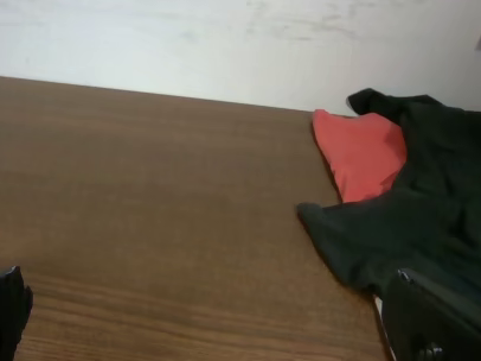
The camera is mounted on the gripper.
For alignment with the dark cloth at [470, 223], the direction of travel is right.
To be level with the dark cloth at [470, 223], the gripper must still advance 9.3 inches.
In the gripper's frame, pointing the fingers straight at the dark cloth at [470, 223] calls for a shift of 10.1 inches right and 5.9 inches down.
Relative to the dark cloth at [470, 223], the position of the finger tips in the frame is lower.
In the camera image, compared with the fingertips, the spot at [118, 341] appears lower.
